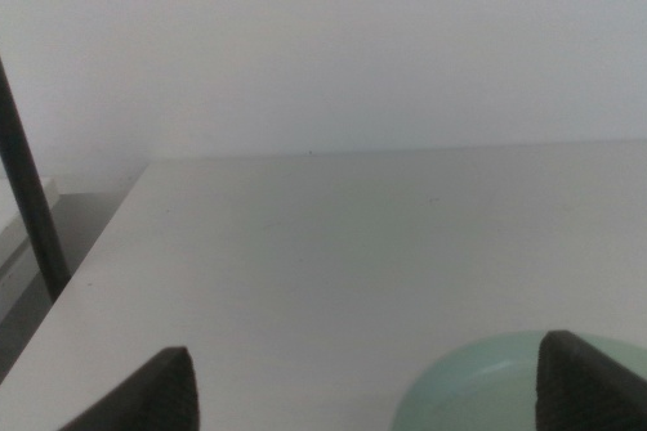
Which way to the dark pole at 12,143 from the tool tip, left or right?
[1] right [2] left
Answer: 2
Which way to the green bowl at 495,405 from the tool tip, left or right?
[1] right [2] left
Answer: 1
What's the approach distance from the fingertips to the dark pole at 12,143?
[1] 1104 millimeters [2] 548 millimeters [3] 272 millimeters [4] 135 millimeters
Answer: 3
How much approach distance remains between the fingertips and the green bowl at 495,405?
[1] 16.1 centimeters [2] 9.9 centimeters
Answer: 1
